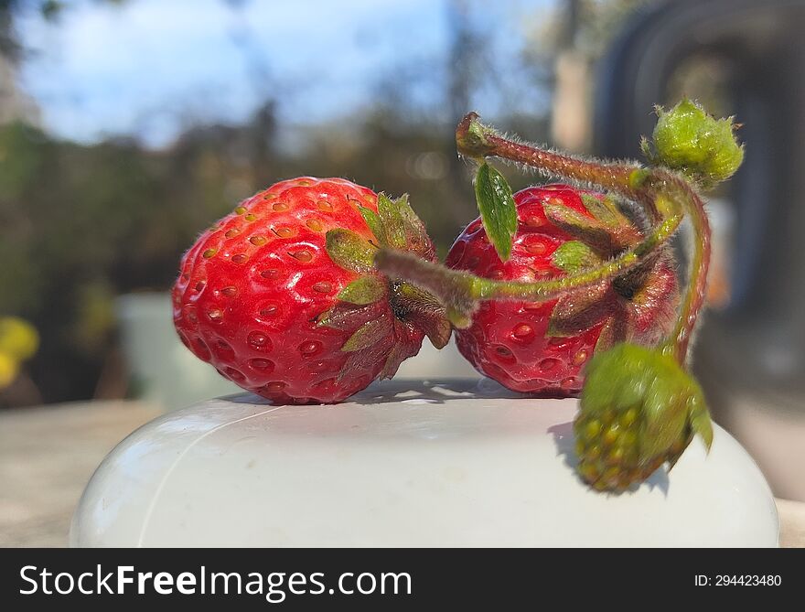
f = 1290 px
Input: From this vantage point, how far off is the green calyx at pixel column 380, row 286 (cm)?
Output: 13.9cm.
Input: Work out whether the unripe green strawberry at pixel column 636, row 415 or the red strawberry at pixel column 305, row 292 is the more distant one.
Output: That's the red strawberry.
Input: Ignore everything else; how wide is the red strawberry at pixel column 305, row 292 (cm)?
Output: Just about 2.5cm.
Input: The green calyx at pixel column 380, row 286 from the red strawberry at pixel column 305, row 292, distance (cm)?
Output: That's roughly 0.9cm.
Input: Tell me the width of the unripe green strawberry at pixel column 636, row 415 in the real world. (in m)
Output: I'd estimate 0.013m.
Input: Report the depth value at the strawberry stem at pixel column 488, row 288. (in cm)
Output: That's 12.4cm.
